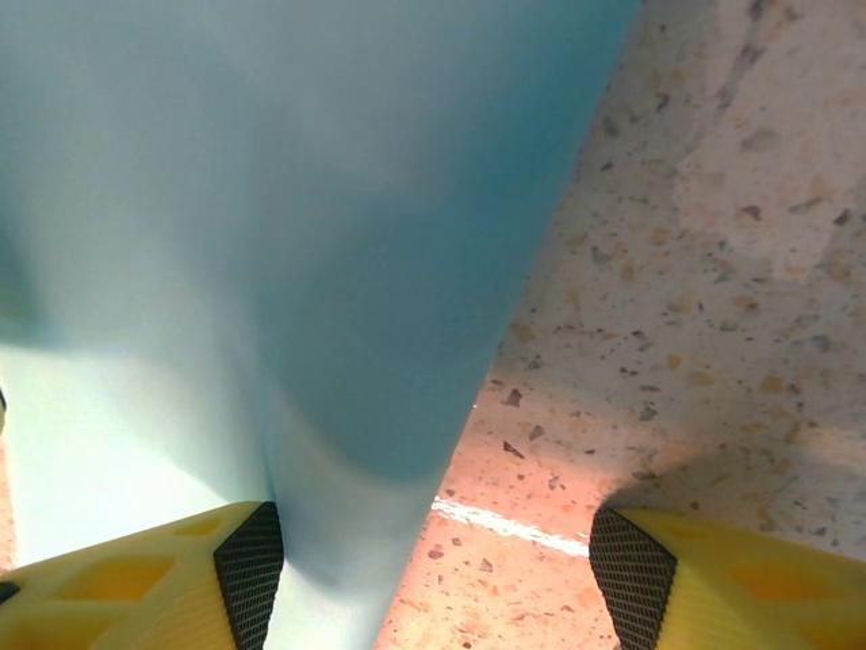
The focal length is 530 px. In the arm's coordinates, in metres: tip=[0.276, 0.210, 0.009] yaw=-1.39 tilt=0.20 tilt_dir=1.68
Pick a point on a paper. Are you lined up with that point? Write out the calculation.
Paper: at (272, 203)
Where the gripper would land: (446, 512)
Gap right in the image ≈ -0.024 m
Gap up in the image ≈ 0.055 m
Image right, in the arm's axes = (cos(yaw), sin(yaw)) = (cos(-1.39), sin(-1.39)) = (0.180, -0.984)
Image up, in the arm's axes = (-sin(yaw), cos(yaw)) = (0.984, 0.180)
Move = gap right × image right + gap up × image up = -0.024 × (0.180, -0.984) + 0.055 × (0.984, 0.180) = (0.050, 0.034) m
Target = tip + move = (0.276, 0.210) + (0.050, 0.034) = (0.326, 0.244) m
Length of the move = √(0.050² + 0.034²) = 0.060 m
Lined up (within 0.02 m)? 0.060 ≥ 0.02, so no
